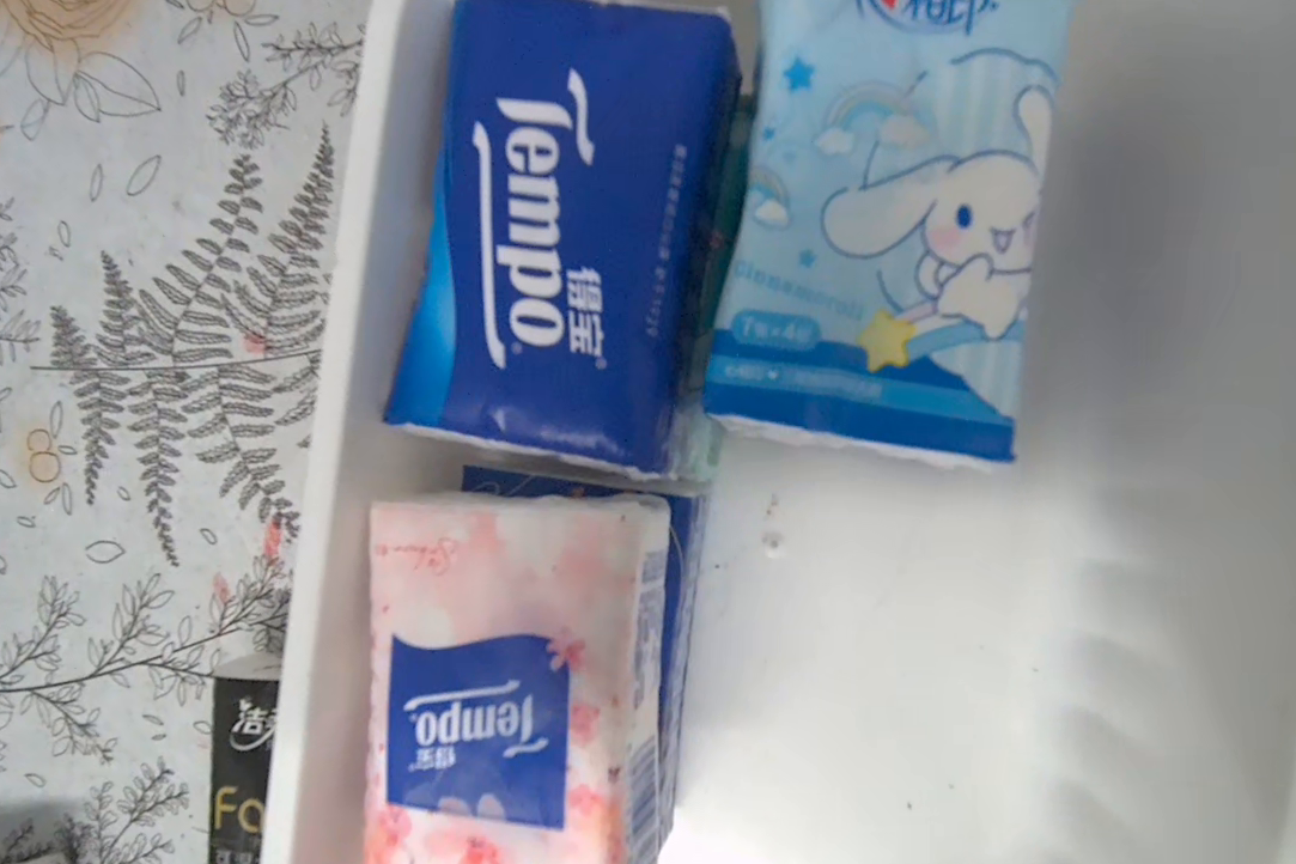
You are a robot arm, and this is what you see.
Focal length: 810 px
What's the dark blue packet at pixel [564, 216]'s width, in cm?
~4.6 centimeters
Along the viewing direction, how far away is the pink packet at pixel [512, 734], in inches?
~5.2 inches
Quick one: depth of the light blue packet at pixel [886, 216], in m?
~0.127 meters
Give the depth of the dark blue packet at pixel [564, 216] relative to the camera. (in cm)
~13.3 centimeters
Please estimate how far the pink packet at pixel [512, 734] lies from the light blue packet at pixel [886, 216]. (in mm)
~99 millimeters
